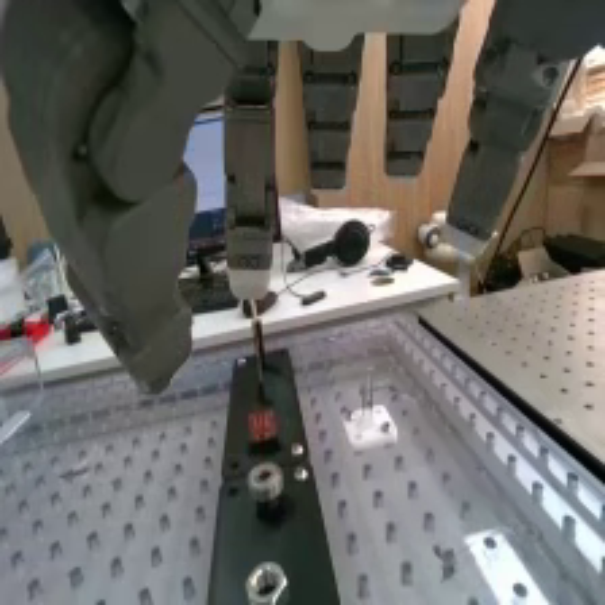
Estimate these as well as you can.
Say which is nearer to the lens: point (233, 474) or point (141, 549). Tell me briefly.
Closer: point (141, 549)
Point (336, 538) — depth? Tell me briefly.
Point (336, 538) sits about 23cm away.
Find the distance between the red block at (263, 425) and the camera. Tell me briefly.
About 32cm from the camera.
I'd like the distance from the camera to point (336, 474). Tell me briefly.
About 27cm from the camera.
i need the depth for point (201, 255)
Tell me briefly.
Close to 112cm.
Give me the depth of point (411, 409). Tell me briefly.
33cm from the camera.
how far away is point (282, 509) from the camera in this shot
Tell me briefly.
24cm from the camera.
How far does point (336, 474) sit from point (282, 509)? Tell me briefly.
5cm
